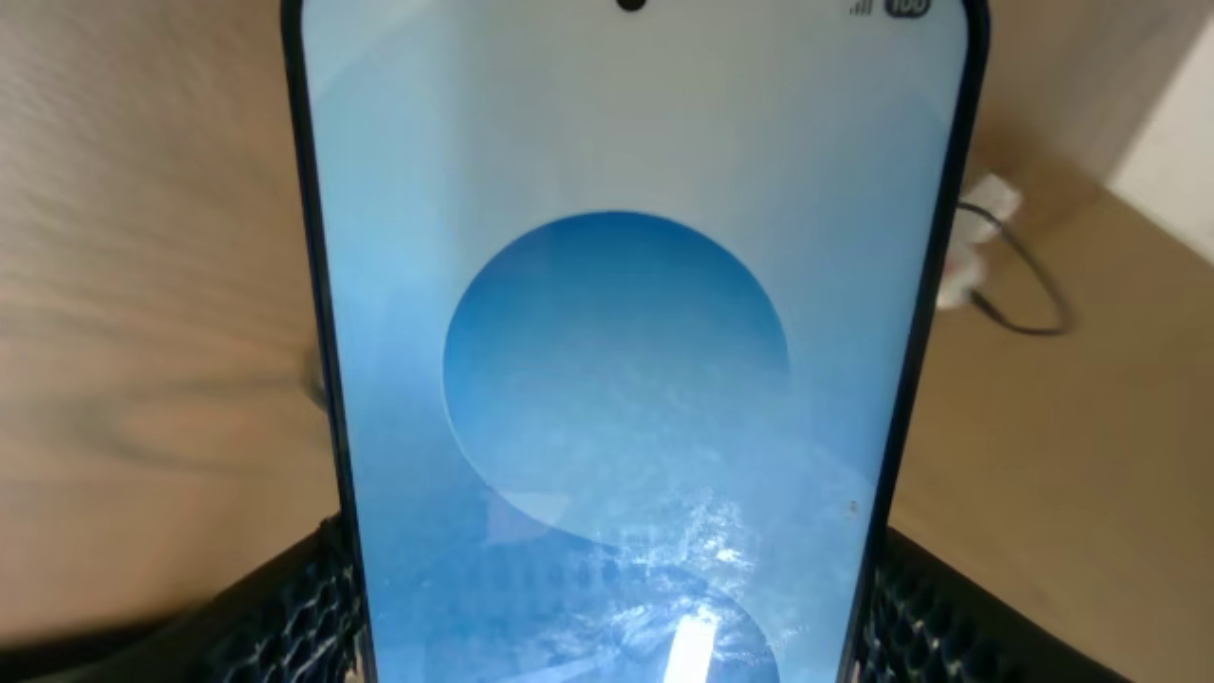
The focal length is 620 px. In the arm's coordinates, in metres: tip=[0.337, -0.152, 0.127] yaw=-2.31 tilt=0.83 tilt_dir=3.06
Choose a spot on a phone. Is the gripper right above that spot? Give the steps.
Phone: pixel (634, 183)
Going straight down, the gripper lands at: (605, 560)
Gap right in the picture ≈ 0.021 m
Gap up in the picture ≈ 0.047 m
Picture right, in the arm's axes = (cos(yaw), sin(yaw)) = (cos(-2.31), sin(-2.31)) = (-0.674, -0.739)
Picture up, in the arm's axes = (-sin(yaw), cos(yaw)) = (0.739, -0.674)
Move = gap right × picture right + gap up × picture up = 0.021 × (-0.674, -0.739) + 0.047 × (0.739, -0.674) = (0.021, -0.047) m
Goal = tip + move = (0.337, -0.152) + (0.021, -0.047) = (0.358, -0.199) m
Distance to move = √(0.021² + (-0.047)²) = 0.051 m
Lined up (within 0.02 m)? 0.051 ≥ 0.02, so no
